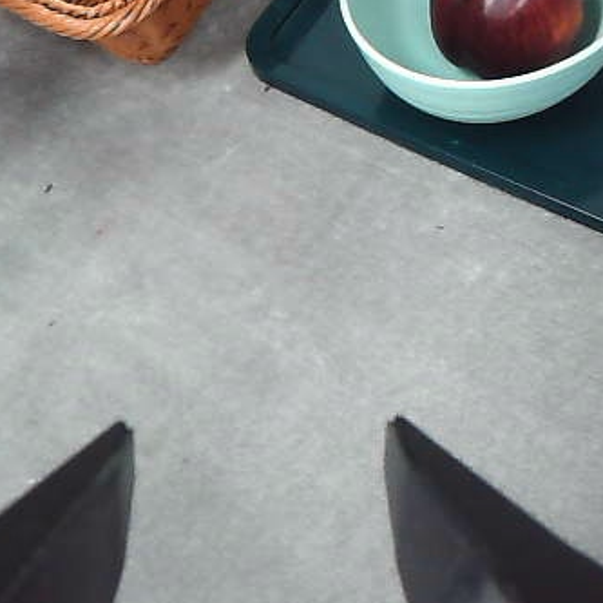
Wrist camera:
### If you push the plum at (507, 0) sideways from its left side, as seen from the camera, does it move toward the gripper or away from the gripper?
Away from the gripper.

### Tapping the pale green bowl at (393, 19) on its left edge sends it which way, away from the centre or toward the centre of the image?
Away from the centre.

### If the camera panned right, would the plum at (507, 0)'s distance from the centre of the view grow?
No.

